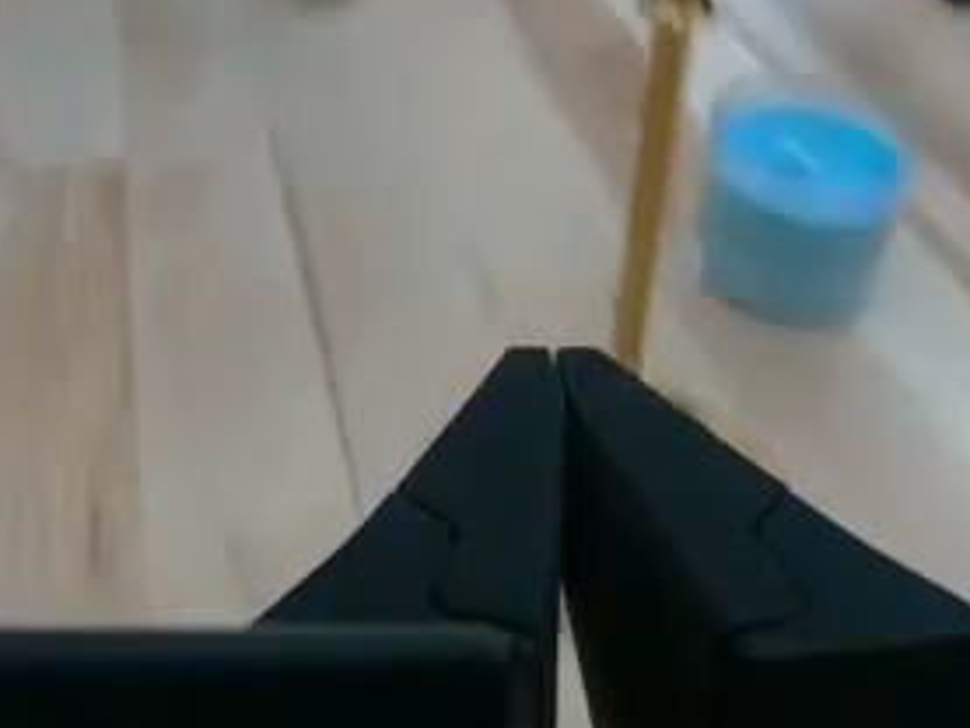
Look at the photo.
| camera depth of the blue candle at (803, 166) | 28cm. |
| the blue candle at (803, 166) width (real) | 4cm. |
